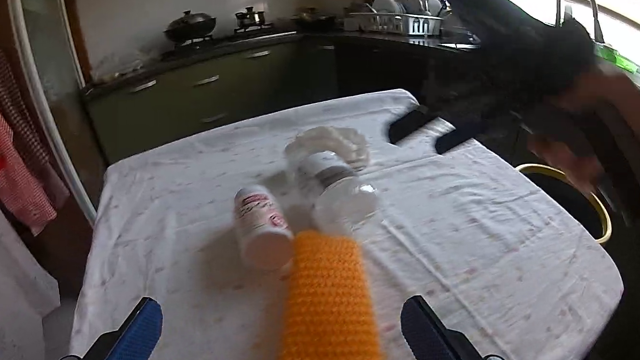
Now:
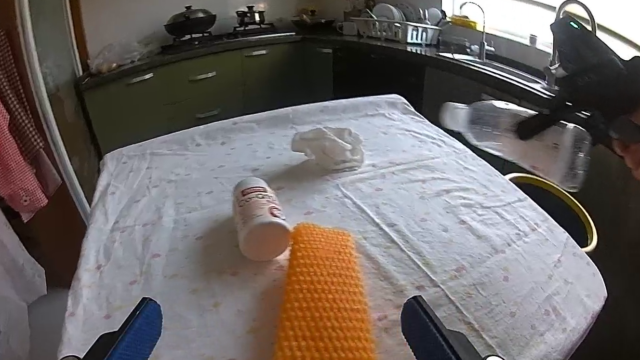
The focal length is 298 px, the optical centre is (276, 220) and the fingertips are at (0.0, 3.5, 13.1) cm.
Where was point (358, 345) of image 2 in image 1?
[364, 358]
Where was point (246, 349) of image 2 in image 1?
out of view
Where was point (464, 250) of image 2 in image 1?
[475, 251]
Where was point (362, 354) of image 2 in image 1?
out of view
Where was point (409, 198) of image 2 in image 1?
[418, 197]
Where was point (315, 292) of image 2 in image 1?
[318, 305]
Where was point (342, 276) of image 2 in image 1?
[347, 286]
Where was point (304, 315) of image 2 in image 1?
[307, 329]
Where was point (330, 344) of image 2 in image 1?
[335, 359]
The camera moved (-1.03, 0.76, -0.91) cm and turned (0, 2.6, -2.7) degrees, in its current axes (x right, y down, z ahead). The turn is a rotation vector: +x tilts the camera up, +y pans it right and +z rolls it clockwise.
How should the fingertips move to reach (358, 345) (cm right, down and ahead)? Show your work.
Same point in image 1: (364, 358)
Lens distortion: too large to triangulate
Estimated depth ~ 17.4 cm
Right of the camera ~ 5.2 cm
Down from the camera ~ 8.0 cm
Offset = (right, down, depth) - fingertips = (5.2, 8.0, 17.4) - (0.0, 3.5, 13.1) = (5.2, 4.5, 4.3) cm
Between the fingers? no
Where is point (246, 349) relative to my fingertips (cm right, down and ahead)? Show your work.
Same point in image 1: out of view, so can't triangulate
Estimated depth ~ 20.2 cm
Right of the camera ~ -2.2 cm
Down from the camera ~ 9.4 cm
Offset = (right, down, depth) - fingertips = (-2.2, 9.4, 20.2) - (0.0, 3.5, 13.1) = (-2.2, 5.9, 7.1) cm
Between the fingers? no
